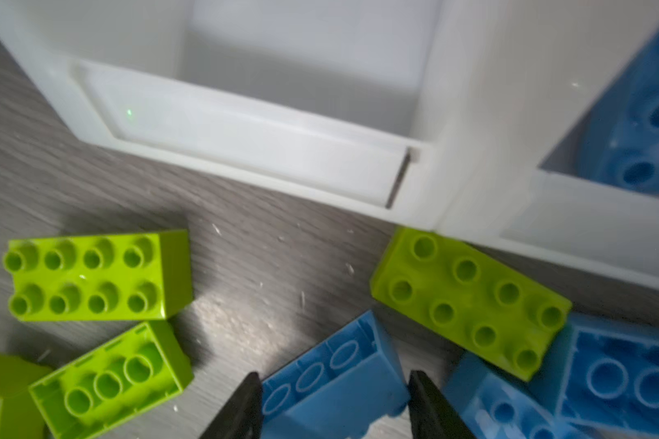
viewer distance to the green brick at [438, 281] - 3.8 inches
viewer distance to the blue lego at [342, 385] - 3.5 inches
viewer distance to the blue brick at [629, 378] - 3.8 inches
